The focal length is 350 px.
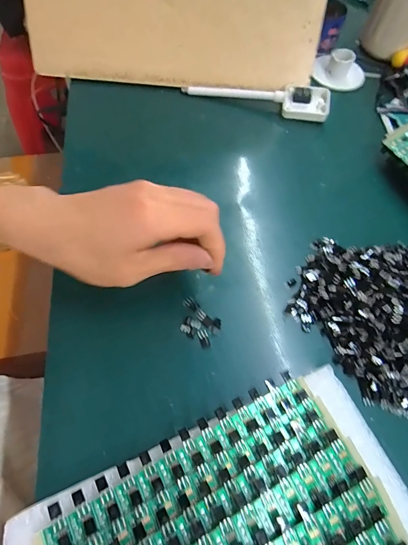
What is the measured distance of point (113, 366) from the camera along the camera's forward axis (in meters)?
0.234

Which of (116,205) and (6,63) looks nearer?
(116,205)

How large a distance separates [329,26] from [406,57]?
10.4cm

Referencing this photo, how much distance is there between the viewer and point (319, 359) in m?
0.246

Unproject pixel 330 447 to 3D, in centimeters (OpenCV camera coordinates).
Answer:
(7.0, 9.6, 19.0)

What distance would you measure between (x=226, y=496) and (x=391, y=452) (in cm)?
11.5

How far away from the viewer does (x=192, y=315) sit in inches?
9.95

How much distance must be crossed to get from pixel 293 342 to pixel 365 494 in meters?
0.097

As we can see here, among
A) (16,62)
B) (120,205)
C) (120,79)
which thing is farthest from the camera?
(16,62)

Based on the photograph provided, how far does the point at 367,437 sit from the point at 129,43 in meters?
0.416

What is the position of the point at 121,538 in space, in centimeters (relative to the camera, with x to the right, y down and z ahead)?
(-4.0, 13.0, 16.9)

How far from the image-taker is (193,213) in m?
0.208

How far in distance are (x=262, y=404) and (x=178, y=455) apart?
57 mm

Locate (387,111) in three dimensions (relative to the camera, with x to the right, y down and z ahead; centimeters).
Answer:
(20.7, -18.1, 38.9)

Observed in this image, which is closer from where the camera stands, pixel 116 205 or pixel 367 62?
pixel 116 205

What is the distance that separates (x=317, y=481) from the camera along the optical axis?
182 mm

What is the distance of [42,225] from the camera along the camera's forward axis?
213 mm

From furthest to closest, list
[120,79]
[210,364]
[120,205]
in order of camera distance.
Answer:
[120,79], [210,364], [120,205]

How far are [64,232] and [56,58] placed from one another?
276 millimetres

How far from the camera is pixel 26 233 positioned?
21.5 centimetres

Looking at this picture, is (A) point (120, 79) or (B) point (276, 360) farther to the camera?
(A) point (120, 79)

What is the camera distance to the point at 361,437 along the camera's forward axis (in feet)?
0.691

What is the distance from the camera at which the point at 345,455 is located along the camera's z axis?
0.189 metres
